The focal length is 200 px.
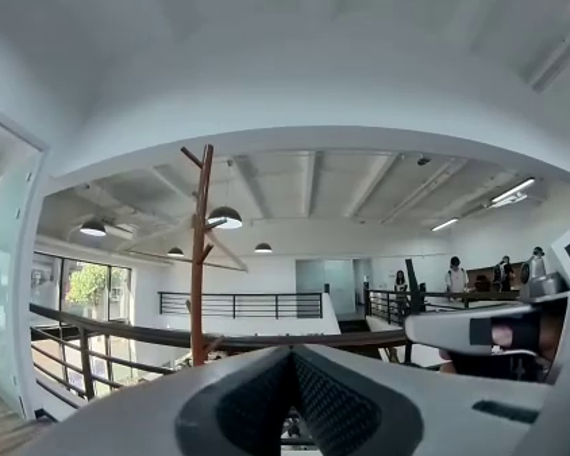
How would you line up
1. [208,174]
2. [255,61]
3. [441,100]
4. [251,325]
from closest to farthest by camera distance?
[208,174], [441,100], [255,61], [251,325]

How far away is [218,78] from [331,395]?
74.21 inches

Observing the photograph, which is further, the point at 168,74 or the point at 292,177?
the point at 292,177

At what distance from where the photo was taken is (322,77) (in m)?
1.29

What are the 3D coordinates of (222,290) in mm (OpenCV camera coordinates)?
(-1985, 1961, 6061)

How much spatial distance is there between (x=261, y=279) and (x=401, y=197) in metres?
4.59

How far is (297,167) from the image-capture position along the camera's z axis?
13.130 feet

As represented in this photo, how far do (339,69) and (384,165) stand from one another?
2.66m

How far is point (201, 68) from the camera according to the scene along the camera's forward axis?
1.46m

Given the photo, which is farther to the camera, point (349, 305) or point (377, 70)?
point (349, 305)

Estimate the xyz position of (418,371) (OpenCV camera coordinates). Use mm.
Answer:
(55, 58, 62)

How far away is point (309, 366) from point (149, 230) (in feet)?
19.73

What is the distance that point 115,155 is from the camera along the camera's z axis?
1.25m

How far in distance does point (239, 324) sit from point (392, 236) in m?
5.40

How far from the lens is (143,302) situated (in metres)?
5.51

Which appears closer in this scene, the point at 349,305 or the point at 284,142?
the point at 284,142

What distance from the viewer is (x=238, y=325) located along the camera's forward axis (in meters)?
5.73

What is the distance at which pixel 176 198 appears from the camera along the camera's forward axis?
4.43 meters

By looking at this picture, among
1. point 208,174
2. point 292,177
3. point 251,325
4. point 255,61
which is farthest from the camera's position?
point 251,325

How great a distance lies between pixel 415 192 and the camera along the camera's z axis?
14.250 ft

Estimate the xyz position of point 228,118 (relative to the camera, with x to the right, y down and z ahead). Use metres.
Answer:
(-0.360, -0.718, 1.230)

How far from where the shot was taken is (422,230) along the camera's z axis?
577.4cm

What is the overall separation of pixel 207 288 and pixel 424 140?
650.6cm
